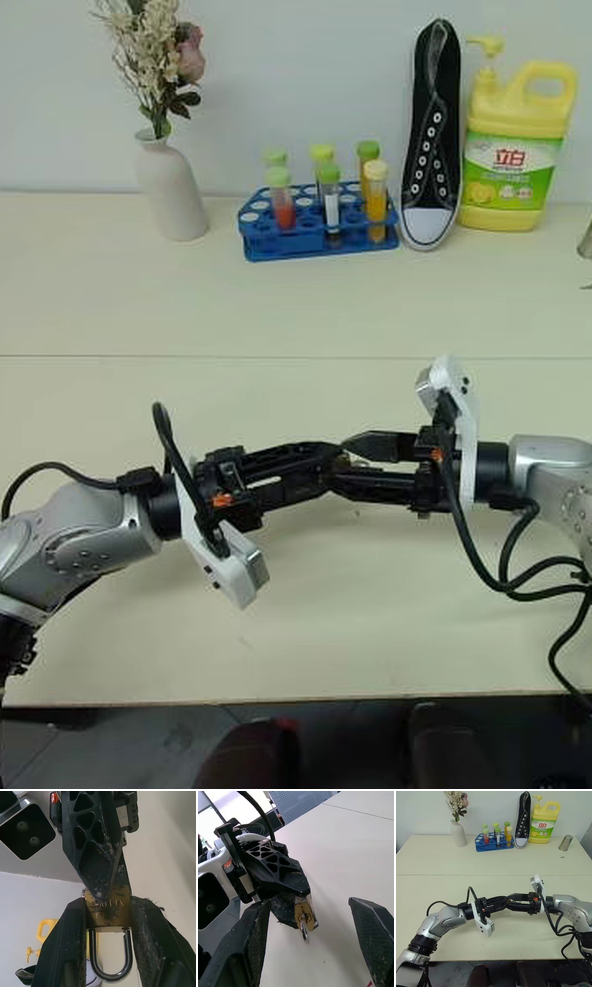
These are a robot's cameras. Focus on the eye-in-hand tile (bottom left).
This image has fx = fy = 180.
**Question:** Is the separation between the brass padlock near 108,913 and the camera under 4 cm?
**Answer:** No

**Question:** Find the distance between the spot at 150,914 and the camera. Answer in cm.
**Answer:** 7.4 cm

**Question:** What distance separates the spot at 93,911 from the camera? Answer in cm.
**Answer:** 9.0 cm

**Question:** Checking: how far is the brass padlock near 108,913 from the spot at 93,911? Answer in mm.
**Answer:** 7 mm

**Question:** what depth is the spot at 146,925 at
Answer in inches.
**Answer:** 2.8 in

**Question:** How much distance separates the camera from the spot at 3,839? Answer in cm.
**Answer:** 14.3 cm

